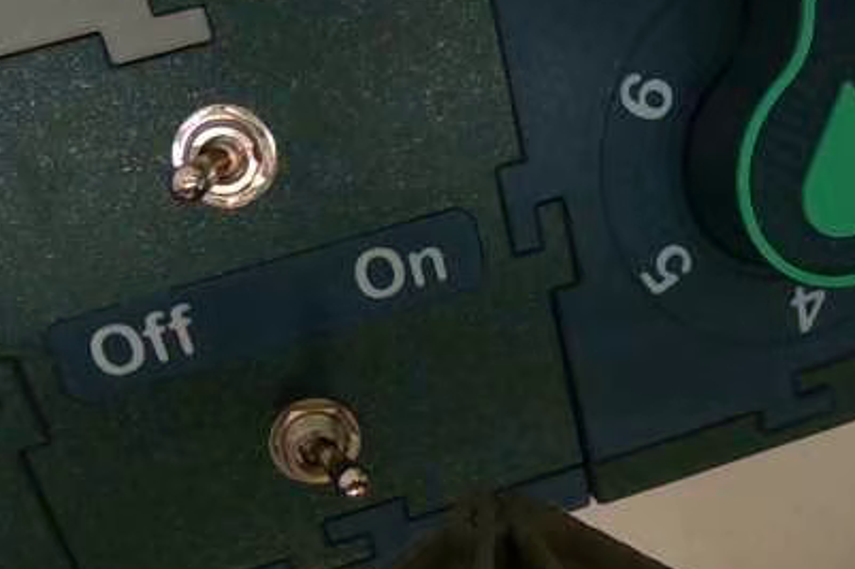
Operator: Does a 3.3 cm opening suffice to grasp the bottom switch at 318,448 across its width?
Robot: yep
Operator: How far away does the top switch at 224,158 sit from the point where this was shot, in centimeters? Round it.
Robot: The camera is 15 cm from the top switch at 224,158.
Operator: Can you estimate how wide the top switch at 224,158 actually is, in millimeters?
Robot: I'd put it at 18 mm.
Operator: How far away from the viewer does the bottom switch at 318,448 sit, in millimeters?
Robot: Somewhere near 170 mm.
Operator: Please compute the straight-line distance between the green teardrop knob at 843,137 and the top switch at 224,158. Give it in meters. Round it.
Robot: Looks like 0.10 m.
